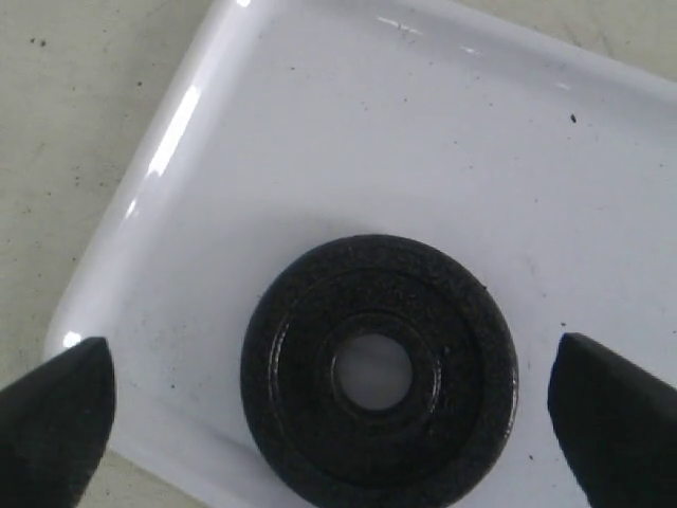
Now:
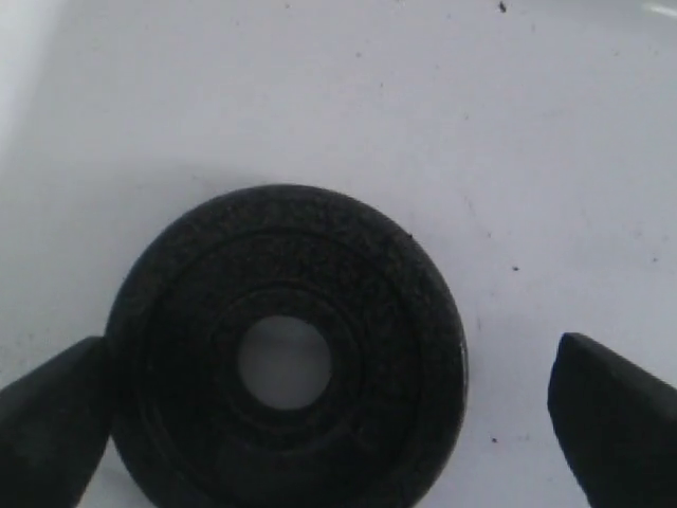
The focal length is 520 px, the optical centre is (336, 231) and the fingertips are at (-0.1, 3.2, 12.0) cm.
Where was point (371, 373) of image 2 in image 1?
[442, 388]
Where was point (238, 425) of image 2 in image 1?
[338, 411]
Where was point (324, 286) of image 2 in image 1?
[413, 316]
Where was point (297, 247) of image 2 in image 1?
[396, 284]
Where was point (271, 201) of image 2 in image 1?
[382, 247]
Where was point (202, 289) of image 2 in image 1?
[323, 305]
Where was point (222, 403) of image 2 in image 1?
[327, 391]
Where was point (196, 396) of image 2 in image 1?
[308, 382]
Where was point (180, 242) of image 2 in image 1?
[311, 270]
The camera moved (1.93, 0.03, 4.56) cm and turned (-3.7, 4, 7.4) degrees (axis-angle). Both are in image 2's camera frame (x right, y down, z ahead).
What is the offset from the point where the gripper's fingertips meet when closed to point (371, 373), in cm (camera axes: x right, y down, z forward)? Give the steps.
In image 1: (442, 388)
Lens distortion: small
Without the rotation = (442, 388) rotated by (3.7, -4, -7.4) degrees = (420, 338)
Parallax in x = 420 - 371 = 49 px
Pixels from centre = 420 - 336 = 84 px
Depth = (focal length * move right - pixels from centre * move ahead) / parallax = (520 * 1.93 - 84 * 4.56) / 49 = (1003.6 - 383.04) / 49 = 620.56 / 49 = 12.7 cm
Right of the camera = (x - centre x) * depth / focal length = (371 - 336) * 12.7 / 520 = 0.9 cm
Down from the camera = (y - centre y) * depth / focal length = (373 - 231) * 12.7 / 520 = 3.5 cm
Offset = (right, down, depth) - fingertips = (0.9, 3.5, 12.7) - (-0.1, 3.2, 12.0) = (1.0, 0.3, 0.7) cm
If I closed now, would that point be between the fingertips? yes
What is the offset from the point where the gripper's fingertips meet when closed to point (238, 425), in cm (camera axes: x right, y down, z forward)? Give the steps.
In image 1: (338, 411)
Lens distortion: small
Without the rotation = (338, 411) rotated by (3.7, -4, -7.4) degrees = (323, 375)
Parallax in x = 323 - 238 = 85 px
Pixels from centre = 323 - 336 = -13 px
Depth = (focal length * move right - pixels from centre * move ahead) / parallax = (520 * 1.93 - (-13) * 4.56) / 85 = (1003.6 - (-59.28)) / 85 = 1062.88 / 85 = 12.5 cm
Right of the camera = (x - centre x) * depth / focal length = (238 - 336) * 12.5 / 520 = -2.4 cm
Down from the camera = (y - centre y) * depth / focal length = (425 - 231) * 12.5 / 520 = 4.7 cm
Offset = (right, down, depth) - fingertips = (-2.4, 4.7, 12.5) - (-0.1, 3.2, 12.0) = (-2.3, 1.5, 0.5) cm
If I closed now, would that point be between the fingertips? maybe
